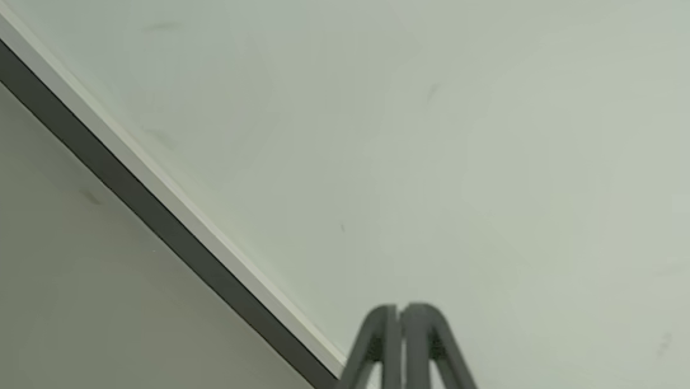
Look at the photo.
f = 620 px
### How do point (329, 334) and point (328, 6) compare, which is closer to the camera?
Point (328, 6).

### From this vantage point, how far off is point (207, 149)? [centimetres]
70.4 cm.

### Estimate the camera's range to point (229, 387). [centimetres]
73.8 cm.

### What's the depth to point (418, 245)? [centimetres]
71.7 cm.

### Has point (178, 249) got more than 50 cm of space between it and the camera?
Yep.

### Tell me how far into the scene point (315, 340) sits, measured from the camera. [centimetres]
80.0 cm.

### how far point (418, 245) from point (229, 387)
[centimetres]
28.5 cm.

### How long would a straight line from point (328, 6) to point (329, 334) be? [centimetres]
40.8 cm.

